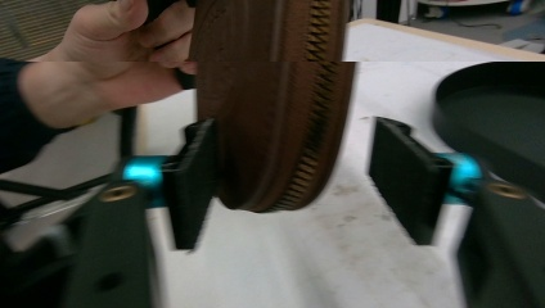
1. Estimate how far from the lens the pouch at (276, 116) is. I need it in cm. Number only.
9
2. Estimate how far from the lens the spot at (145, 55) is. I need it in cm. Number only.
24
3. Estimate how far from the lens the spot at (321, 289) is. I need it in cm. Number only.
18
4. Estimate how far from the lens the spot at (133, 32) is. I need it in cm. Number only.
21
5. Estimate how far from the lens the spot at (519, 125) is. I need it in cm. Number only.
27
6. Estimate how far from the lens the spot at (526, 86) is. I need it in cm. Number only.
30
